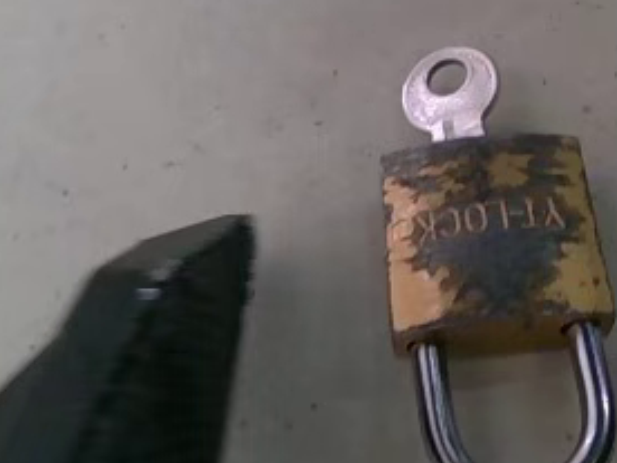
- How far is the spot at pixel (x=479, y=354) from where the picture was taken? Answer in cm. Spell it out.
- Nine centimetres
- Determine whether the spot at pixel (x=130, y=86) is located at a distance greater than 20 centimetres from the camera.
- No
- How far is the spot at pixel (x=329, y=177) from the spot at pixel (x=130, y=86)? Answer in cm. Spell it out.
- Three centimetres
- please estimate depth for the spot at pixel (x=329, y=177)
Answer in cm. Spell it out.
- Eleven centimetres
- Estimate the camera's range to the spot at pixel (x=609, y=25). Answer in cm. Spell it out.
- Eleven centimetres
